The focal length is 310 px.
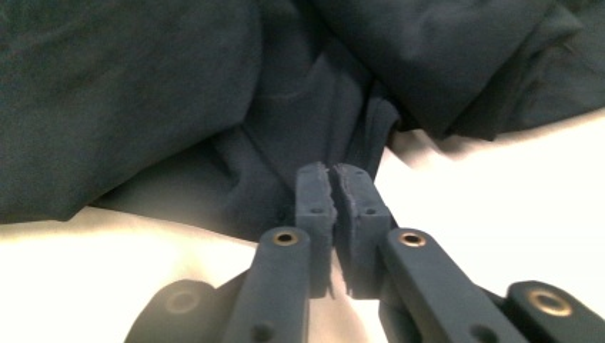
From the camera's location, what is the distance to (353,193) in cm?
9.3

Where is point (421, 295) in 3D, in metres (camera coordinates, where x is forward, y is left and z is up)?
(0.059, -0.023, -0.024)

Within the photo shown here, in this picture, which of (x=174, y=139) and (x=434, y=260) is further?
(x=174, y=139)

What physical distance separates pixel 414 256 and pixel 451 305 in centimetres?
1.5

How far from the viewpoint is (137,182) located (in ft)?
0.53

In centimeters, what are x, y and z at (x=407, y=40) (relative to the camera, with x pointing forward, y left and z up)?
(14.6, -5.0, 6.2)

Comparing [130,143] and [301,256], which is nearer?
[301,256]

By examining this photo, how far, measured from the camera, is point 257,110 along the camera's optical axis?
0.17m

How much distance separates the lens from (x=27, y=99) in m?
0.13

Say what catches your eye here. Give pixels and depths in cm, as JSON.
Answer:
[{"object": "dark cloth", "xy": [130, 93], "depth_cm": 13.6}]

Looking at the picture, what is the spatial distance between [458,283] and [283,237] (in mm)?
40

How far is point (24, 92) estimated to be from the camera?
129mm

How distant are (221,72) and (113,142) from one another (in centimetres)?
5.8

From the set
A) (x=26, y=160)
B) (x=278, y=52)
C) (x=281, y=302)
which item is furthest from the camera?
(x=278, y=52)

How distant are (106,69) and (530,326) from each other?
16.3 cm

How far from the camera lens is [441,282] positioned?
0.06 m

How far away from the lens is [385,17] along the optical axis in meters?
0.15

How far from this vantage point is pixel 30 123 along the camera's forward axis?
0.420 ft
